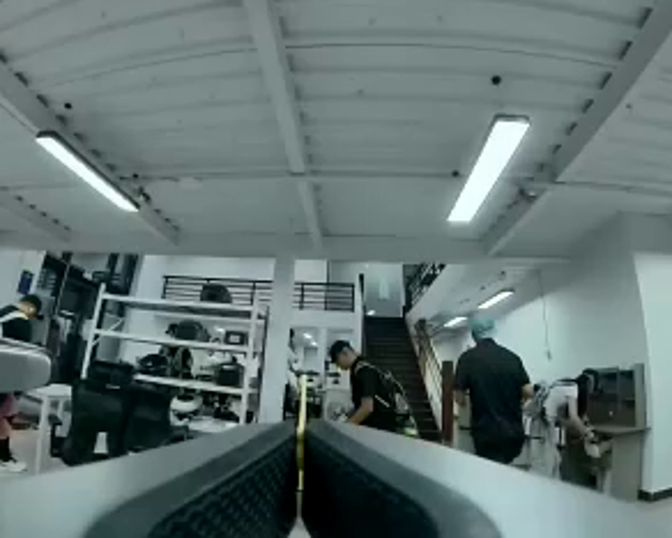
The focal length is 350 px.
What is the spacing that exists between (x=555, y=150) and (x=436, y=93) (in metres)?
1.239

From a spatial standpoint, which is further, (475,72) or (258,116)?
(258,116)

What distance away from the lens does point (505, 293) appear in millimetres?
5439

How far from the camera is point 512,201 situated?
3345 mm

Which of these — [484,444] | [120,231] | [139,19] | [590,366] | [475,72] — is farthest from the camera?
[120,231]

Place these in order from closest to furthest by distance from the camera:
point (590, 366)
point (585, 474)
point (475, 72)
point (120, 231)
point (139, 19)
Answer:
point (139, 19)
point (475, 72)
point (585, 474)
point (590, 366)
point (120, 231)

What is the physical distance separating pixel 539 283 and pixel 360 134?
4.017m

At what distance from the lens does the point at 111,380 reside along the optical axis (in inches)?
86.18

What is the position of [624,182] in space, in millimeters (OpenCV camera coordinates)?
(2816, -801, 2820)

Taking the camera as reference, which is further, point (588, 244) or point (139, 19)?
point (588, 244)

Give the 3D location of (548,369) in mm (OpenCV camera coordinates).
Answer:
(3074, 1451, 4569)

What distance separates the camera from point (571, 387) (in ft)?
9.826

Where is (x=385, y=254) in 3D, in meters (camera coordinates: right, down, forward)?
(0.621, -0.186, 4.335)

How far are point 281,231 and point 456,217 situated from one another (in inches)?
89.94

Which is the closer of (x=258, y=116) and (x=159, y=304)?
(x=258, y=116)

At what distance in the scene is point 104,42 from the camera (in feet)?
5.385

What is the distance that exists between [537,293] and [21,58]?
655.4 cm

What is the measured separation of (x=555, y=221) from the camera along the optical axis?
3.648 metres

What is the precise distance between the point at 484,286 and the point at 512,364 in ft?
12.543

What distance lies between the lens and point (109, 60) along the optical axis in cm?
178.3

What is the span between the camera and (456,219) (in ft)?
9.428

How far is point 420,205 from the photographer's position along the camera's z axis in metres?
3.564

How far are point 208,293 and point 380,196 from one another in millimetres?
2233
